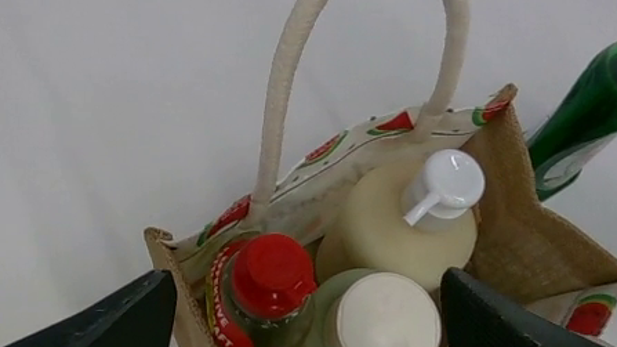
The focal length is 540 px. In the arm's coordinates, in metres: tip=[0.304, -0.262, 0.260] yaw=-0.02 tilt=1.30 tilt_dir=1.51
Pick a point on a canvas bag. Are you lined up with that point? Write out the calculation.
Canvas bag: at (533, 257)
Going straight down, the gripper lands at: (275, 335)
Offset right in the image: about 0.154 m
Offset up in the image: about 0.062 m
Image right, in the arm's axes = (cos(yaw), sin(yaw)) = (cos(-0.02), sin(-0.02)) = (1.000, -0.020)
Image up, in the arm's axes = (-sin(yaw), cos(yaw)) = (0.020, 1.000)
Move = offset right * image right + offset up * image up = 0.154 * (1.000, -0.020) + 0.062 * (0.020, 1.000) = (0.155, 0.059) m
Target = tip + move = (0.304, -0.262) + (0.155, 0.059) = (0.459, -0.203) m
Distance to move = sqrt(0.155^2 + 0.059^2) = 0.166 m
Lined up (within 0.02 m)? 0.166 >= 0.02, so no
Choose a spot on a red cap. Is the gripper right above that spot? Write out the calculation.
Red cap: at (272, 275)
Going straight down, the gripper lands at: (275, 335)
Offset right in the image: about -0.005 m
Offset up in the image: about 0.014 m
Image right, in the arm's axes = (cos(yaw), sin(yaw)) = (cos(-0.02), sin(-0.02)) = (1.000, -0.020)
Image up, in the arm's axes = (-sin(yaw), cos(yaw)) = (0.020, 1.000)
Move = offset right * image right + offset up * image up = -0.005 * (1.000, -0.020) + 0.014 * (0.020, 1.000) = (-0.005, 0.014) m
Target = tip + move = (0.304, -0.262) + (-0.005, 0.014) = (0.299, -0.248) m
Distance to move = sqrt((-0.005)^2 + 0.014^2) = 0.015 m
Lined up (within 0.02 m)? 0.015 < 0.02, so yes
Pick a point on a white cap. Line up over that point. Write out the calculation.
White cap: at (383, 333)
Going straight down, the gripper lands at: (275, 335)
Offset right in the image: about 0.049 m
Offset up in the image: about 0.006 m
Image right, in the arm's axes = (cos(yaw), sin(yaw)) = (cos(-0.02), sin(-0.02)) = (1.000, -0.020)
Image up, in the arm's axes = (-sin(yaw), cos(yaw)) = (0.020, 1.000)
Move = offset right * image right + offset up * image up = 0.049 * (1.000, -0.020) + 0.006 * (0.020, 1.000) = (0.049, 0.005) m
Target = tip + move = (0.304, -0.262) + (0.049, 0.005) = (0.353, -0.257) m
Distance to move = sqrt(0.049^2 + 0.005^2) = 0.049 m
Lined up before moving (within 0.02 m)? 0.049 >= 0.02, so no
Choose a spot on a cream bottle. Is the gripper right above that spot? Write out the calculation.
Cream bottle: at (410, 239)
Going straight down, the gripper lands at: (275, 335)
Offset right in the image: about 0.074 m
Offset up in the image: about 0.062 m
Image right, in the arm's axes = (cos(yaw), sin(yaw)) = (cos(-0.02), sin(-0.02)) = (1.000, -0.020)
Image up, in the arm's axes = (-sin(yaw), cos(yaw)) = (0.020, 1.000)
Move = offset right * image right + offset up * image up = 0.074 * (1.000, -0.020) + 0.062 * (0.020, 1.000) = (0.075, 0.061) m
Target = tip + move = (0.304, -0.262) + (0.075, 0.061) = (0.379, -0.201) m
Distance to move = sqrt(0.075^2 + 0.061^2) = 0.097 m
Lined up (within 0.02 m)? 0.097 >= 0.02, so no
